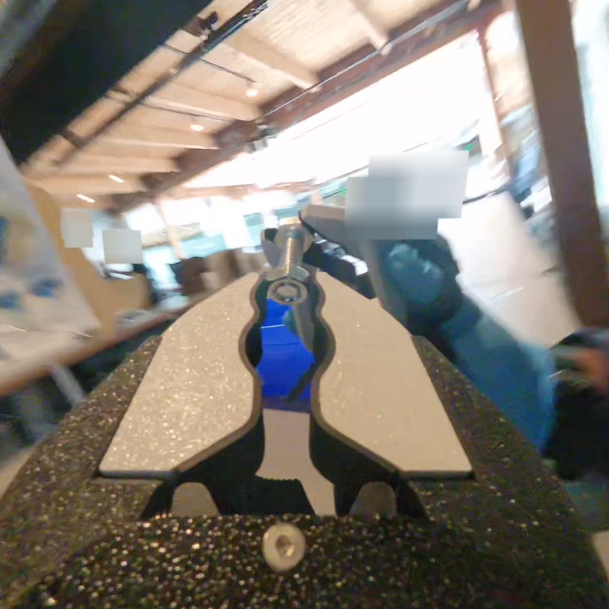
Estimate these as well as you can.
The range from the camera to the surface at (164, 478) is 6.0 centimeters.
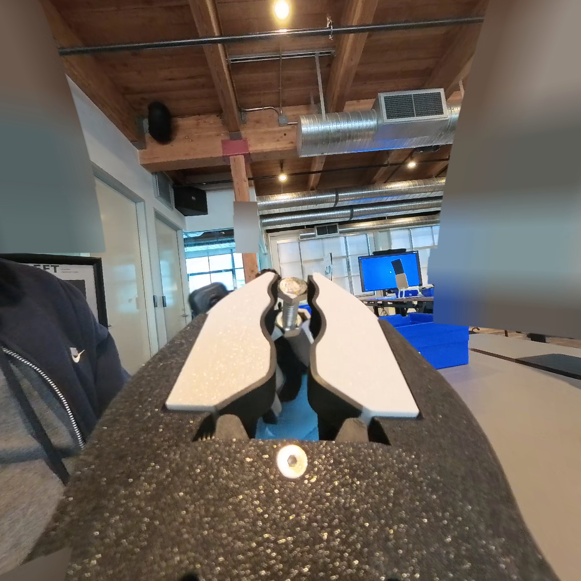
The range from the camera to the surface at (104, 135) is 247.6 centimeters.
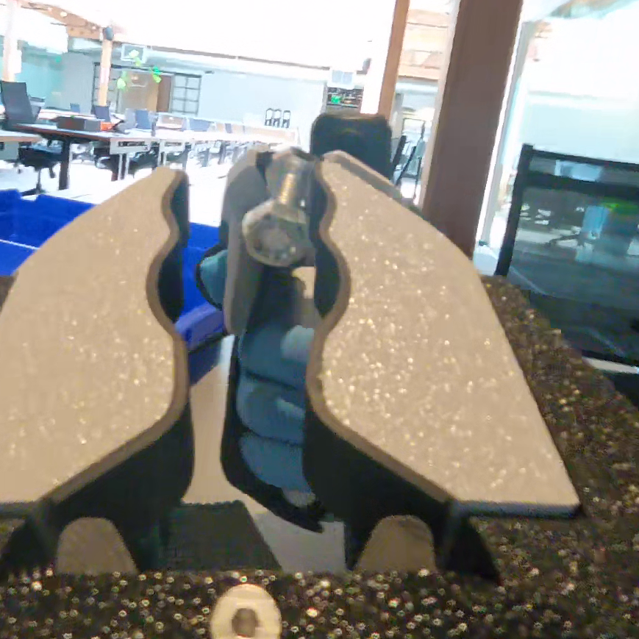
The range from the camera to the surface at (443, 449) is 7.2 centimeters.
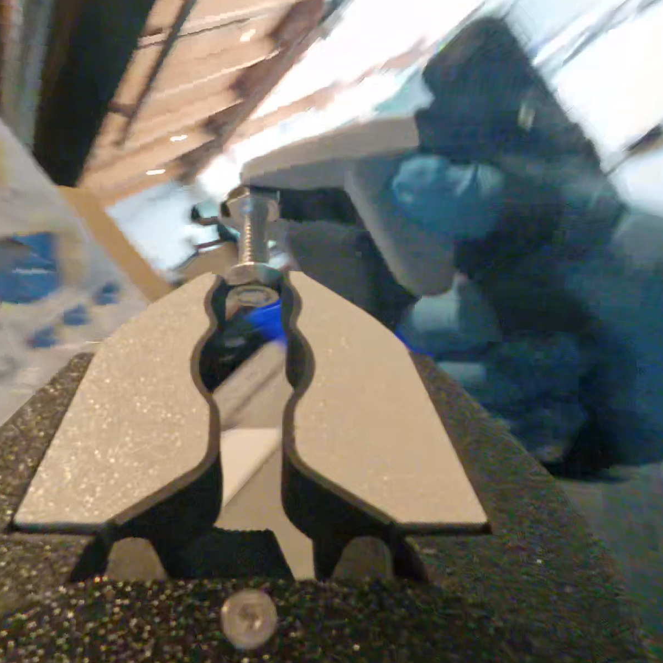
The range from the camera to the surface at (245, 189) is 14.4 centimeters.
